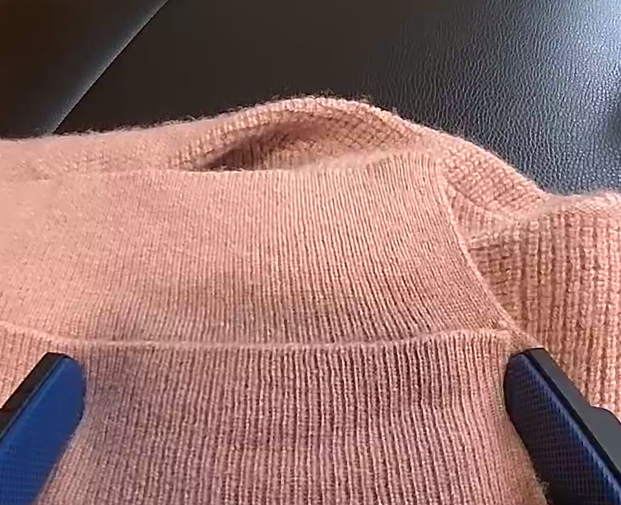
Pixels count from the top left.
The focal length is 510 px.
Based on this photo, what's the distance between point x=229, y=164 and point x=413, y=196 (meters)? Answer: About 0.070 m
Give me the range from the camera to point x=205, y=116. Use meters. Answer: About 0.217 m
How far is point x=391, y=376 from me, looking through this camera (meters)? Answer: About 0.119 m
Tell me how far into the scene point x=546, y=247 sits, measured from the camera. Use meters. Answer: About 0.121 m
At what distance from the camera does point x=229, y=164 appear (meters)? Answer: About 0.182 m
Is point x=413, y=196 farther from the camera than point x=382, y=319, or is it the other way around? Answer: Point x=413, y=196
